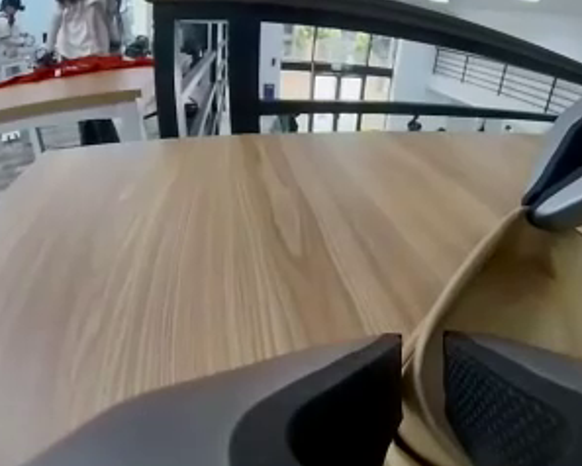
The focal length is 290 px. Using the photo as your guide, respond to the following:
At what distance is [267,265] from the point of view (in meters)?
0.263

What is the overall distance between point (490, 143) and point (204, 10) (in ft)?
2.076

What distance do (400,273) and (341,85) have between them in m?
7.024

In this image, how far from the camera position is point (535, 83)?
3.983 meters

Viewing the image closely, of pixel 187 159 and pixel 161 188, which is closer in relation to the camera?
pixel 161 188

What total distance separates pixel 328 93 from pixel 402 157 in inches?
266.13

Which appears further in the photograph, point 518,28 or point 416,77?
point 416,77

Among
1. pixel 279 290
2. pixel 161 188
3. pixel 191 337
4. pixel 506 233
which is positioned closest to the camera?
pixel 506 233

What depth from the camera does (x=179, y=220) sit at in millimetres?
322

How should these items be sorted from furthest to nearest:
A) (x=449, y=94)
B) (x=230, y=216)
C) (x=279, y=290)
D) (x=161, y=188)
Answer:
(x=449, y=94), (x=161, y=188), (x=230, y=216), (x=279, y=290)

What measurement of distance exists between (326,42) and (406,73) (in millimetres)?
2003

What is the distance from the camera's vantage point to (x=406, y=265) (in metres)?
0.250

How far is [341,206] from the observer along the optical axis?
0.331 meters

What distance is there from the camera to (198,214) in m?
0.329

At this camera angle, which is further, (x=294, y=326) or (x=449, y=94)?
(x=449, y=94)

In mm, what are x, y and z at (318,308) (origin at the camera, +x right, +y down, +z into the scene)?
(18, 55, 224)

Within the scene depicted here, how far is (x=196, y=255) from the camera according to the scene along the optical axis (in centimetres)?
27.8

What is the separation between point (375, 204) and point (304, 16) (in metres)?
0.423

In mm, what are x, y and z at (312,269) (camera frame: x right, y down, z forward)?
(17, 30, 256)

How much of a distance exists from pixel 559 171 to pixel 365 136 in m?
0.417

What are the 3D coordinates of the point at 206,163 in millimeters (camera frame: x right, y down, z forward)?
(-119, -92, 430)

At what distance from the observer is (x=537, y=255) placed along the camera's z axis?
5.93 inches

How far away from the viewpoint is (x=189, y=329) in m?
0.217
